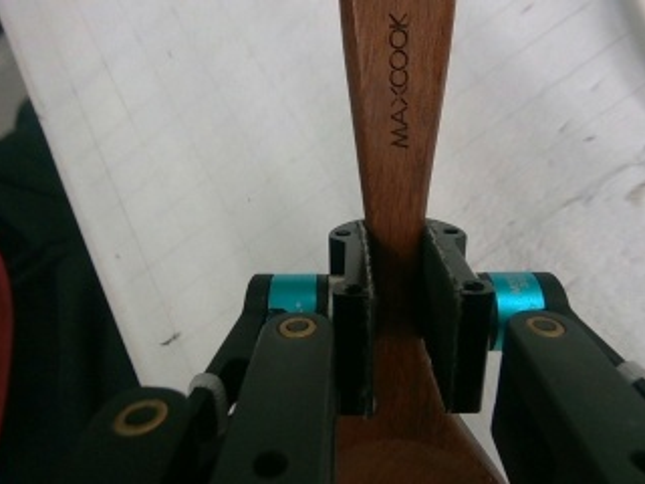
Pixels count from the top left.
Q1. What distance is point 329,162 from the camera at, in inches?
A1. 7 in

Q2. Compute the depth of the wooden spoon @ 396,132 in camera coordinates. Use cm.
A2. 8 cm

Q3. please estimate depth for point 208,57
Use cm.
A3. 22 cm

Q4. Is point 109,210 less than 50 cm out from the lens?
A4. yes

